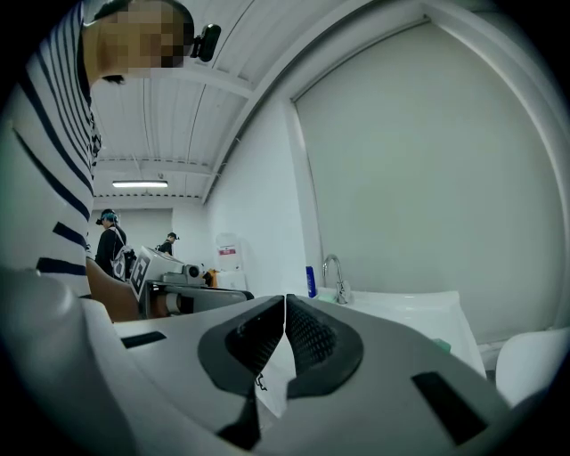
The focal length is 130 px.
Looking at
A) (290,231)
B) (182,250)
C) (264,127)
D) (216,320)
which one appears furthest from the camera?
(182,250)

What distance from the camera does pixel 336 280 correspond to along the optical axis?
818mm

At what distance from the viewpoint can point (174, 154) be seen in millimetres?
1807

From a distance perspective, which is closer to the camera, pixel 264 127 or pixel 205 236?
pixel 264 127

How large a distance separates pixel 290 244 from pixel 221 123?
6.366 feet

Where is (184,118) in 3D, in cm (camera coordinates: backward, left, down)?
(-123.4, 134.5, -146.8)

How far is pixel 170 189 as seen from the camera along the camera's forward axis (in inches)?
114.76

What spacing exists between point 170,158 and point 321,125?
264.0cm

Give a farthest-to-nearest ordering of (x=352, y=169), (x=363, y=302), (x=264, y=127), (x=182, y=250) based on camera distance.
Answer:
1. (x=182, y=250)
2. (x=264, y=127)
3. (x=352, y=169)
4. (x=363, y=302)

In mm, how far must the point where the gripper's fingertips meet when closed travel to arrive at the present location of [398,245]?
724

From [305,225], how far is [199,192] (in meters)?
3.928

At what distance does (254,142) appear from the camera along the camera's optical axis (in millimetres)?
1356

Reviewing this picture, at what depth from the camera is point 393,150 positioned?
540 mm

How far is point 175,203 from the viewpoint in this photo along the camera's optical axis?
3369mm

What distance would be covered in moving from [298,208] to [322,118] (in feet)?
2.470

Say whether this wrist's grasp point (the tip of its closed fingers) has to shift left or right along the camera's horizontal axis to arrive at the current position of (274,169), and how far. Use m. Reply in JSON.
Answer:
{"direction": "left", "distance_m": 0.085}

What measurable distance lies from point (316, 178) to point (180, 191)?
400.7 cm

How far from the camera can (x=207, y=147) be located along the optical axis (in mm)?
1916

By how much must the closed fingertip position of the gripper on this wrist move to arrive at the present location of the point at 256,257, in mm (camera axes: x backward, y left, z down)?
(-1217, 284, 240)

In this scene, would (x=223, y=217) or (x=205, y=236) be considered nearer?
(x=223, y=217)

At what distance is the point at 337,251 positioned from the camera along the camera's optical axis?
0.827 metres

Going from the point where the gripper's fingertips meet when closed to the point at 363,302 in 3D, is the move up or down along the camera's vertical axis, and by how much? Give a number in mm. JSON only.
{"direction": "down", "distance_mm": 284}

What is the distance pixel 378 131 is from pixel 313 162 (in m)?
0.495

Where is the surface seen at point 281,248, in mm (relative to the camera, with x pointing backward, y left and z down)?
(-1008, 29, 145)

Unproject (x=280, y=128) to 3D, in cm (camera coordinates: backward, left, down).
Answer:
(-98.8, 4.0, -85.2)

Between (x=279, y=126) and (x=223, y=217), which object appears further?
(x=223, y=217)

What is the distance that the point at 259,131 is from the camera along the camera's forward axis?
1.269 meters
